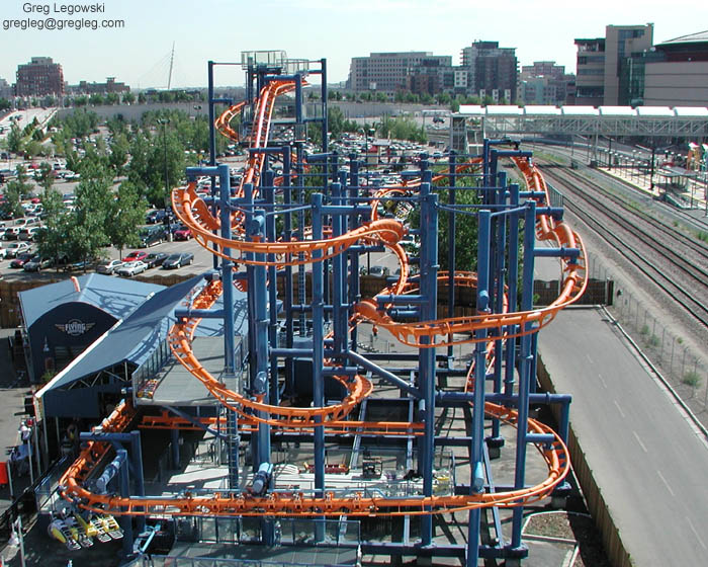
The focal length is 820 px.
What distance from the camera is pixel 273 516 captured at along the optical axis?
1817cm

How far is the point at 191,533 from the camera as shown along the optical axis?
18250 mm

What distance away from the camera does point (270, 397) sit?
85.1 ft

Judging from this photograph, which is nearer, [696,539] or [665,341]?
[696,539]

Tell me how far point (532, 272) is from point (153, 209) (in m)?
52.6

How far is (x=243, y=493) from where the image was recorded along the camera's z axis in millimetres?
18562

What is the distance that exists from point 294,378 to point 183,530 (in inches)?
411

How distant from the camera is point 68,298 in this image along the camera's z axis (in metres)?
30.5

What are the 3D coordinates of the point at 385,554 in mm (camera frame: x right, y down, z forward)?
(732, 6216, 18906)

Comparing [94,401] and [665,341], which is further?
[665,341]

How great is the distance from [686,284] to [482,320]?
97.4 ft

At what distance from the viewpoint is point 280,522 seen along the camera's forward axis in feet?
61.1

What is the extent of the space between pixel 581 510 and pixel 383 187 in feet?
35.8

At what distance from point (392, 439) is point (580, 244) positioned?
7612mm

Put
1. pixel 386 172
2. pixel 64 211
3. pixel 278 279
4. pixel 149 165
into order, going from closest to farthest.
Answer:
pixel 386 172 → pixel 278 279 → pixel 64 211 → pixel 149 165

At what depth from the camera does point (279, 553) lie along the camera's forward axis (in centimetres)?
1783

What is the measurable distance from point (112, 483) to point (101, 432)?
148cm

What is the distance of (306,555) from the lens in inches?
696

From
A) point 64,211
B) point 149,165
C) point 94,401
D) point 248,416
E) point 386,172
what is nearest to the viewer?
point 248,416

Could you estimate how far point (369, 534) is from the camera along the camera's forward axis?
64.8 feet

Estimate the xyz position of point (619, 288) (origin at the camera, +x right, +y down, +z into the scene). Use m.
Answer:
(13.65, 0.23, 42.31)

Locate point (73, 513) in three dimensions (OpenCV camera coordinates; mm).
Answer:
(-6459, 5295, 18938)

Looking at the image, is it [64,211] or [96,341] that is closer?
[96,341]
